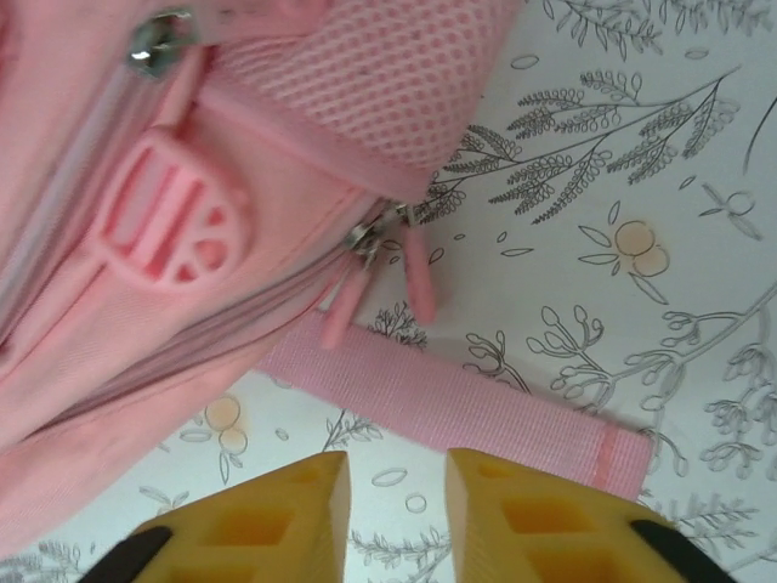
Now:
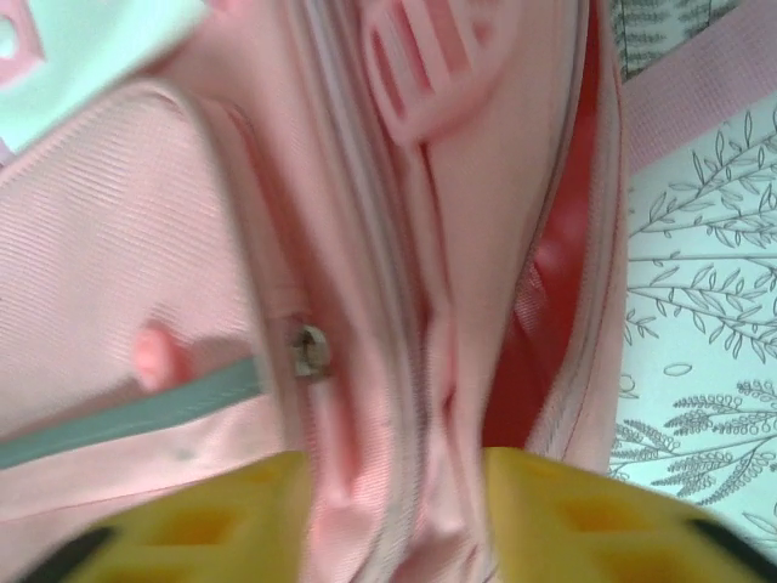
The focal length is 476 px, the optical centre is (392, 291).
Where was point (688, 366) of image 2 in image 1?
[535, 57]
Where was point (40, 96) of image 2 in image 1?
out of view
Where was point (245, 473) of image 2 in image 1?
on the gripper
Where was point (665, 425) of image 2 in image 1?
[509, 127]
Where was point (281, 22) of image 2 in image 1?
out of view
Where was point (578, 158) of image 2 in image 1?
out of view
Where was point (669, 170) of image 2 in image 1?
out of view
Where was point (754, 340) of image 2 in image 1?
[597, 26]
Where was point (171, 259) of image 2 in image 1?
out of view
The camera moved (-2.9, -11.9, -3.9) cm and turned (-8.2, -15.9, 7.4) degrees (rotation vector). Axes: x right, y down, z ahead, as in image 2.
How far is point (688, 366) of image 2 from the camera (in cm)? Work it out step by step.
In image 1: (535, 57)
Lens distortion: small
Corrected for the turn = (535, 57) rotated by (8.2, 15.9, -7.4) degrees = (674, -106)
Disparity in y = -106 − 366 = -472 px
Pixels from centre = -106 − 291 = -397 px
Depth = (focal length × move down − pixels from centre × move ahead) / disparity = (476 × (-11.9) − (-397) × (-3.9)) / (-472) = (-5664.4 − 1548.3) / (-472) = -7212.7 / (-472) = 15.3 cm
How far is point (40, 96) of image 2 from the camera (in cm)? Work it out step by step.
In image 1: out of view, so can't triangulate
Depth ≈ 15.8 cm
